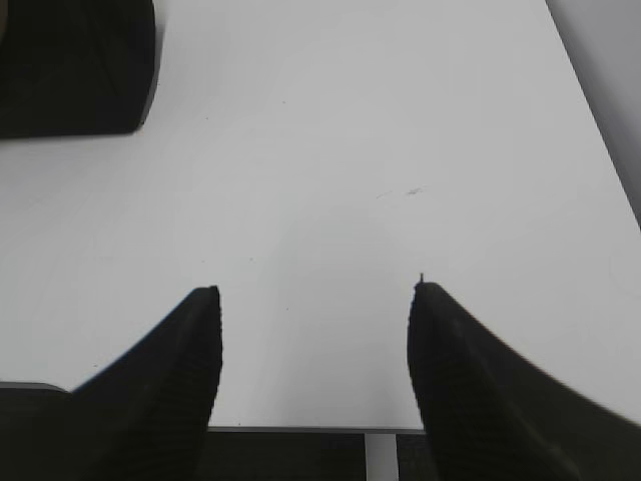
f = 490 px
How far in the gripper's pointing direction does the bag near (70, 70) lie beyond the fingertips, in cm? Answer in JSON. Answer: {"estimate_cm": 30.4}
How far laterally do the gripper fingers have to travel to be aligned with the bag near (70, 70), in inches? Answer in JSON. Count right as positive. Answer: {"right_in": -7.3}
